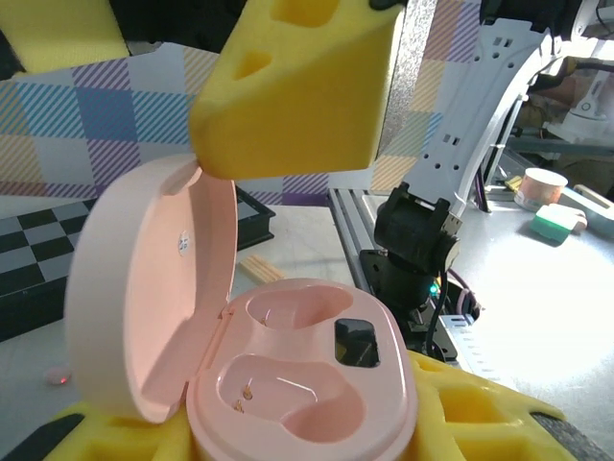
Of the point at [491, 375] and the charging case at [296, 384], nearest the camera position is the charging case at [296, 384].
The camera is separated from the point at [291, 224] by 62.0 cm.
From the lens, the point at [546, 123] is about 115.8 cm away.
From the camera's viewpoint, the closer of the point at [326, 359] and the point at [80, 134] is the point at [326, 359].
The scene depth at the point at [568, 232] is 63.2 cm.
The z-distance from the camera to the point at [216, 344] is 7.4 cm.
